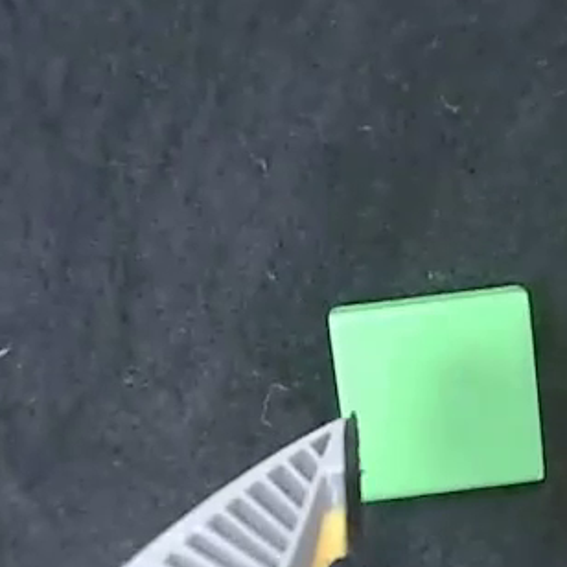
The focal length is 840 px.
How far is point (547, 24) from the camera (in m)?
0.146
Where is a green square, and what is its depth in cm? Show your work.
Pixel: (433, 370)
Edge pixels: (341, 405), (537, 382)
Size in pixels = sqrt((537 - 341)**2 + (405 - 382)**2) = 197 px
True size ~ 3.4 cm
Depth = focal length * true size / size in pixels = 840 * 3.4 / 197 = 14.5 cm
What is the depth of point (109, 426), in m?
0.155
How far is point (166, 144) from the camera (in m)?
0.147
